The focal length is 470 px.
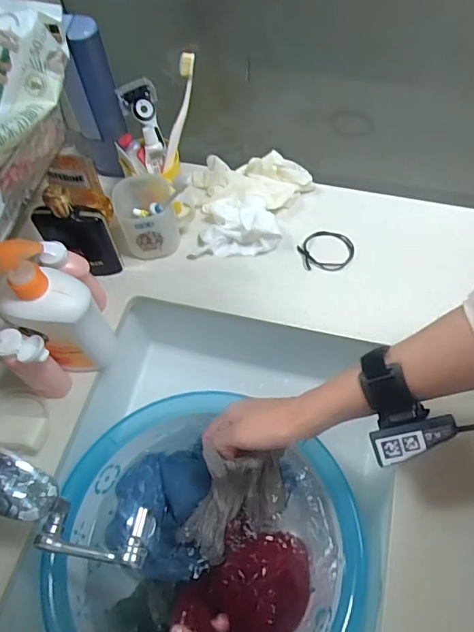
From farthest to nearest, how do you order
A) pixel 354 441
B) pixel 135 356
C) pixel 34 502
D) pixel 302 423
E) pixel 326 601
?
1. pixel 135 356
2. pixel 354 441
3. pixel 326 601
4. pixel 302 423
5. pixel 34 502

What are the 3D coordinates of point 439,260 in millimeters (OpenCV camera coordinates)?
(261, -71, 605)

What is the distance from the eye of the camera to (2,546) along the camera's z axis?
0.46 meters

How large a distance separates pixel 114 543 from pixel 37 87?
0.48 metres

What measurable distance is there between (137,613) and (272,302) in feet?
1.22

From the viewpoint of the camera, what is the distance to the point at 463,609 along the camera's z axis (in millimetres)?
447

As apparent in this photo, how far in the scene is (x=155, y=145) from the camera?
0.60 metres

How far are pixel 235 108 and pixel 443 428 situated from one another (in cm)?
57.4

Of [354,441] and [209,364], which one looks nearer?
[354,441]

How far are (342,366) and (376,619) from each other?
0.30m

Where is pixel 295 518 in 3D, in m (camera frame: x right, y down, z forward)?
(0.068, 0.233, 0.541)

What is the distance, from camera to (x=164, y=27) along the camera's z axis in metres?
0.68

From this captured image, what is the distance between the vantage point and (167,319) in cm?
68.6

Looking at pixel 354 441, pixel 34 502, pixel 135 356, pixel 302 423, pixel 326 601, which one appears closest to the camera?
pixel 34 502

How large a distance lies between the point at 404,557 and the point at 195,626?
0.22 meters

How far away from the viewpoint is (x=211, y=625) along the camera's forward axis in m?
0.39

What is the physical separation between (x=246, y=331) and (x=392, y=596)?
14.29 inches

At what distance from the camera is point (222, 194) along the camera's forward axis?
2.143ft

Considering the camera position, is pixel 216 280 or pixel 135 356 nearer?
pixel 216 280

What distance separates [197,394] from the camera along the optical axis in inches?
21.69

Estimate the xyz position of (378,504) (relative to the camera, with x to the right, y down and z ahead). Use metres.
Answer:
(0.169, 0.226, 0.563)

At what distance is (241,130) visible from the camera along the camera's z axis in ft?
2.48

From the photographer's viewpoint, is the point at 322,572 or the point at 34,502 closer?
the point at 34,502
